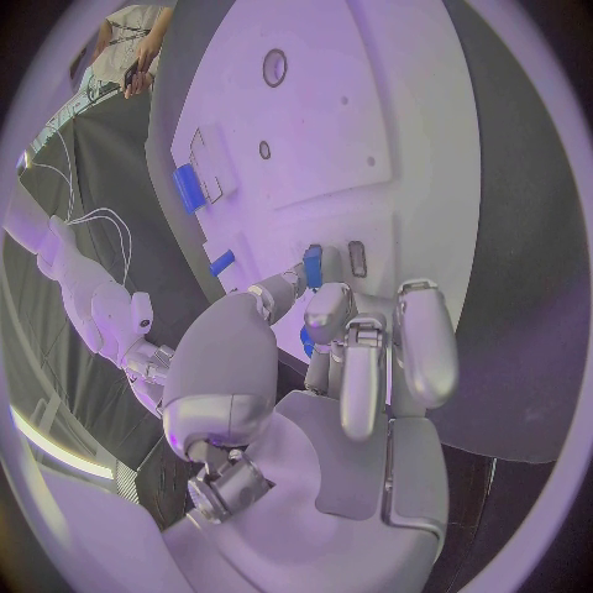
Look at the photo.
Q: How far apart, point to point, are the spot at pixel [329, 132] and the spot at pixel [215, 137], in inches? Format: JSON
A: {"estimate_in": 5.1}
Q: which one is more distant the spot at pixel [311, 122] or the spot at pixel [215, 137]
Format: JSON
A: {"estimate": "spot at pixel [215, 137]"}
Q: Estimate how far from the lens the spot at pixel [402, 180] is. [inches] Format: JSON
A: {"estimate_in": 2.9}
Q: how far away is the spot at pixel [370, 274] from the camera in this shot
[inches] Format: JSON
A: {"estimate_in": 4.5}
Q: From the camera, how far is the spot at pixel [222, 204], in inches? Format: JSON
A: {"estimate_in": 7.8}
